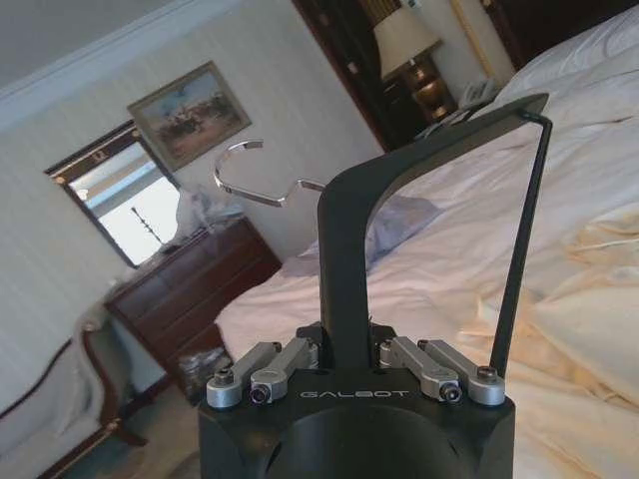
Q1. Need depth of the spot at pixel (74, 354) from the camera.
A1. 2.43 m

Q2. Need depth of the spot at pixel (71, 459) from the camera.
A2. 2.38 m

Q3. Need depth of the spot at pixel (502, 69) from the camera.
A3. 2.32 m

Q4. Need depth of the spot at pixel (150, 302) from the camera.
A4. 2.76 m

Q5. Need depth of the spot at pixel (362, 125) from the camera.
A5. 3.84 m

